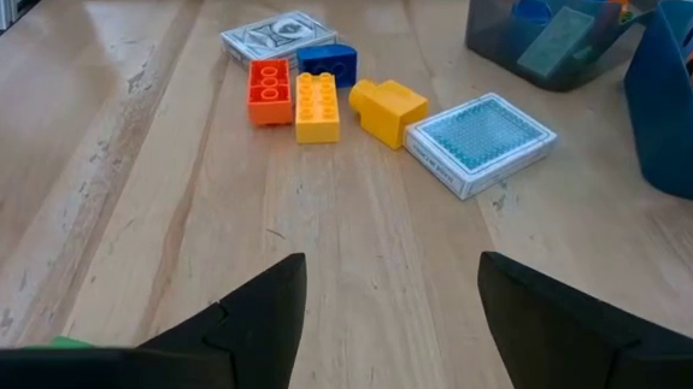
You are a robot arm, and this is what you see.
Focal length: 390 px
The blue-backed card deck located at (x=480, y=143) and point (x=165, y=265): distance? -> 21.5 centimeters.
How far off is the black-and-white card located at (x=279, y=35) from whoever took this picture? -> 36.9 centimeters.
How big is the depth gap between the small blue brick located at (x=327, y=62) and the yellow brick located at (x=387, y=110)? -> 5.0 centimeters.
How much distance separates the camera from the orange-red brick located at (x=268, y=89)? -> 30.6 centimeters.
